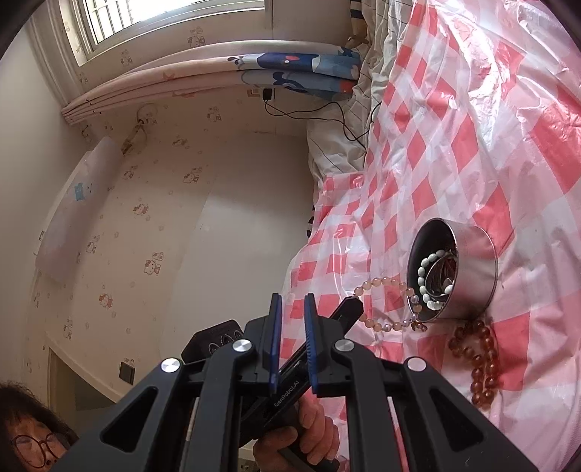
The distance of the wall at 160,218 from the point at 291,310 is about eighty-six centimetres.
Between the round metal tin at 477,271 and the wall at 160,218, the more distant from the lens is the wall.
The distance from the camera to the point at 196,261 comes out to ninety-six centimetres.
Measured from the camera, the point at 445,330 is eighteen centimetres away.
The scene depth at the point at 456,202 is twenty-one centimetres.
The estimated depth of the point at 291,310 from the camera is sixty-one centimetres.
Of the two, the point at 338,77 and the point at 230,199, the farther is the point at 230,199.
